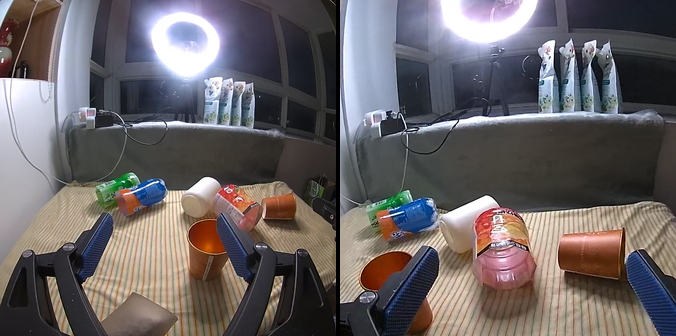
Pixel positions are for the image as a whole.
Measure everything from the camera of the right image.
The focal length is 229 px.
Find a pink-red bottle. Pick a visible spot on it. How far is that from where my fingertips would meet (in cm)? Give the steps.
Where the fingertips would meet: at (533, 248), depth ≈ 12.9 cm
Pink-red bottle: at (504, 251), depth ≈ 25.7 cm
Forward = object depth − fingertip depth = 25.7 − 12.9 = 12.8 cm
Right of the fingertips ≈ -3.3 cm
Down from the fingertips ≈ 4.0 cm
Distance = √(forward² + right² + down²) = √(12.8² + (-3.3)² + 4.0²) = 13.8 cm
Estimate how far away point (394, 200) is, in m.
0.441
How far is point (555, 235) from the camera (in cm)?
39.8
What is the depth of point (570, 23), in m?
1.031
